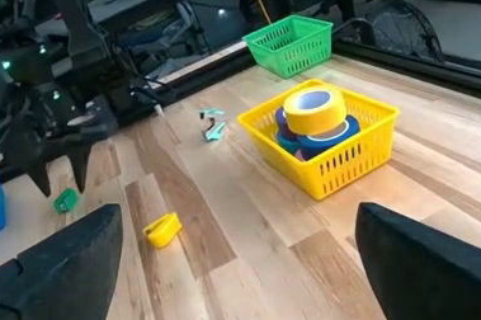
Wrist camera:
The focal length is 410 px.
[request] Do you know how far the fingertips are from the yellow basket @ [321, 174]?
A: 11 in
B: 16 in
C: 24 in
[reply] A: 11 in
